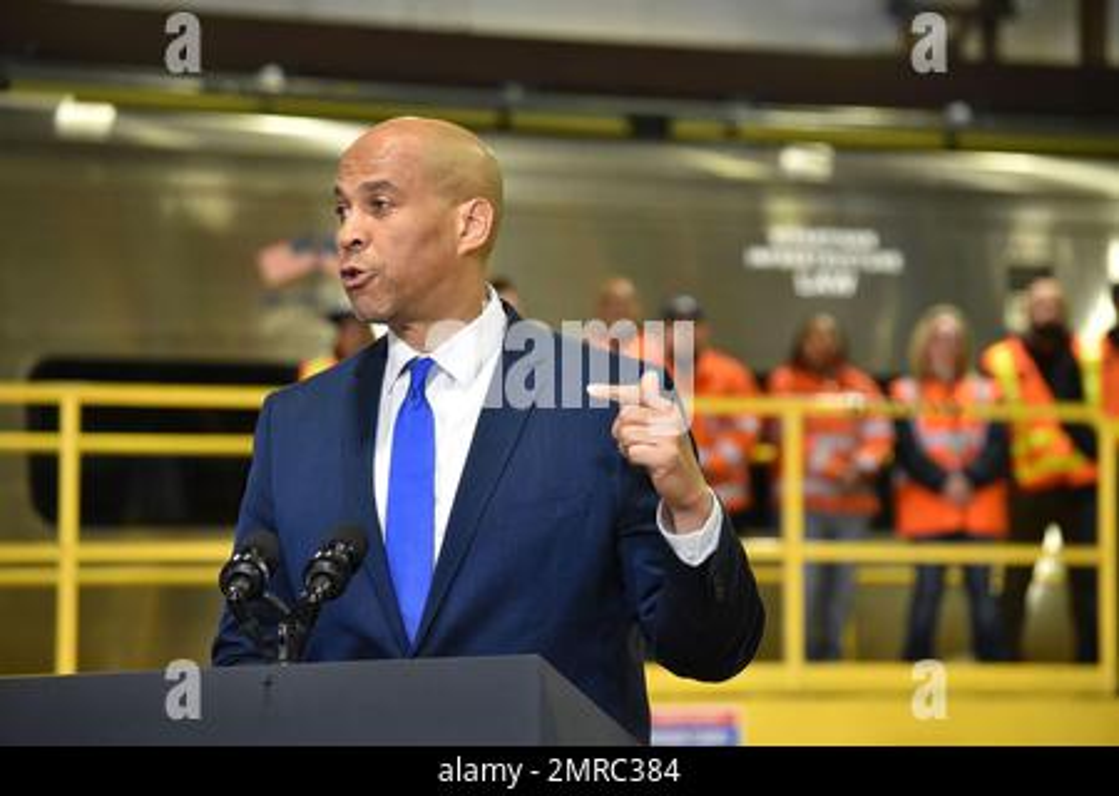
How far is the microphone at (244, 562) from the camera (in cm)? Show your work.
Edges: (261, 530), (233, 603)
Actual size across the view ≈ 10.1 cm
Apparent size = √((261 − 233)² + (603 − 530)²) = 78 px
Focal length ≈ 2210 px
Distance = focal length × actual size ÷ apparent size = 2210 × 10.1 ÷ 78 = 286.2 cm
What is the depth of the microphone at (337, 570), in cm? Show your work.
Edges: (358, 527), (307, 604)
Actual size across the view ≈ 11.9 cm
Apparent size = √((358 − 307)² + (604 − 527)²) = 92 px
Distance = focal length × actual size ÷ apparent size = 2210 × 11.9 ÷ 92 = 285.9 cm
